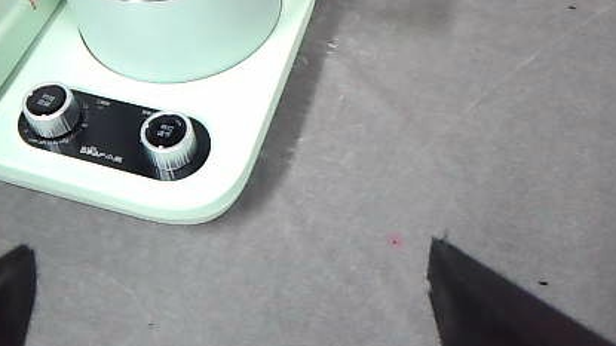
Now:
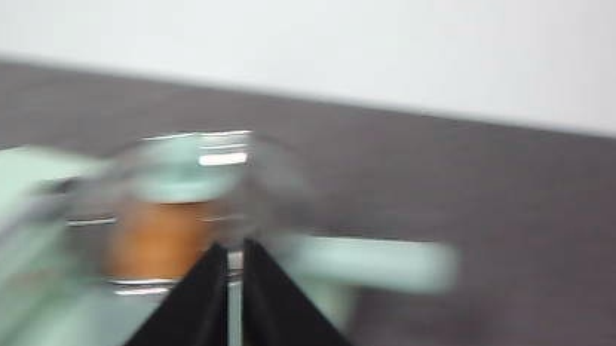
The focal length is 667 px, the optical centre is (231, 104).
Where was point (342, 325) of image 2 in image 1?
[311, 16]
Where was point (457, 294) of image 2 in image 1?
out of view
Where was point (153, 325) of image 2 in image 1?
on the gripper
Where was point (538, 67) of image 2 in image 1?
out of view
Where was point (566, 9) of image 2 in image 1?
out of view
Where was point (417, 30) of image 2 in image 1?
out of view
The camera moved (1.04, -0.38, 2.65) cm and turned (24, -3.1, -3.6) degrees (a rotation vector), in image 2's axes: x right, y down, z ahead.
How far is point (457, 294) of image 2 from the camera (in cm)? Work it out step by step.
Same point in image 1: out of view, so can't triangulate
Depth by eye ≈ 53.2 cm
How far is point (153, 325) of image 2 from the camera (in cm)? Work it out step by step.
Same point in image 1: it moves with the camera, so can't triangulate
Depth by eye ≈ 9.1 cm
